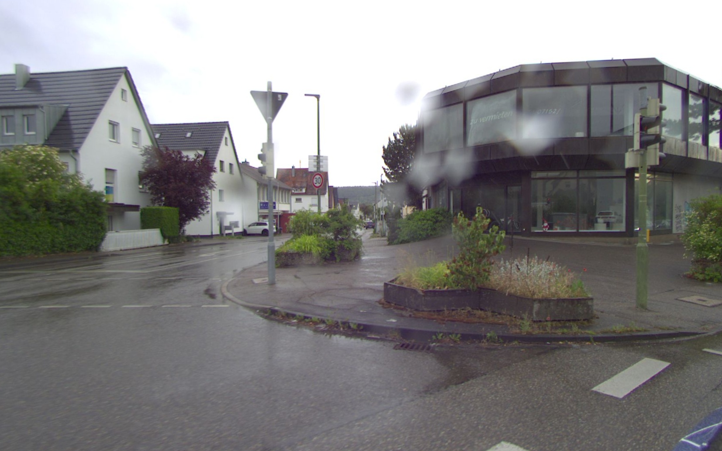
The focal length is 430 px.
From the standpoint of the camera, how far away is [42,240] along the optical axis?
1770cm

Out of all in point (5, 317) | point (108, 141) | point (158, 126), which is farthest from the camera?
point (158, 126)

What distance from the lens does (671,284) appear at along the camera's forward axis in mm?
9361

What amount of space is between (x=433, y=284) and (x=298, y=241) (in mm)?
6532

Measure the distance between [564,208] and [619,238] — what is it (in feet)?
51.7

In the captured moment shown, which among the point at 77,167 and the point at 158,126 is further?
the point at 158,126

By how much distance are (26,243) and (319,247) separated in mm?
12881

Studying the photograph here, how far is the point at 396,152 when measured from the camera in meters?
32.9

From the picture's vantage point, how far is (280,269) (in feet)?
38.3

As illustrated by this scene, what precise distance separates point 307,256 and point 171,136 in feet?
119

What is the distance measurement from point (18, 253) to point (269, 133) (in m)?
14.0

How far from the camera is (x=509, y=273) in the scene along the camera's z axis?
21.2 feet

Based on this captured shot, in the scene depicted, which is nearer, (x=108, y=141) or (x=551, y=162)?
(x=551, y=162)

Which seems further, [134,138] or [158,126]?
[158,126]

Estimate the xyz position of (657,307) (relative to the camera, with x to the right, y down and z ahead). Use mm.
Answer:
(4810, 1289, 7221)

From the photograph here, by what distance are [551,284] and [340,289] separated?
381 centimetres

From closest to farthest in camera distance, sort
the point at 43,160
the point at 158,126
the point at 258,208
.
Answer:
the point at 43,160
the point at 158,126
the point at 258,208

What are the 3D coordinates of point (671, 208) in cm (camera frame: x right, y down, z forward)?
(1539, -83, 2205)

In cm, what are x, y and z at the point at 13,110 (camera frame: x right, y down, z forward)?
(-1998, -638, 2428)

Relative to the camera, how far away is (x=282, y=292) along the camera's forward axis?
27.3 ft

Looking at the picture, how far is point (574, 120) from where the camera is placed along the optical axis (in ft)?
91.7

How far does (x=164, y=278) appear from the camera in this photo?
36.2ft

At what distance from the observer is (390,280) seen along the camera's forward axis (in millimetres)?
7283
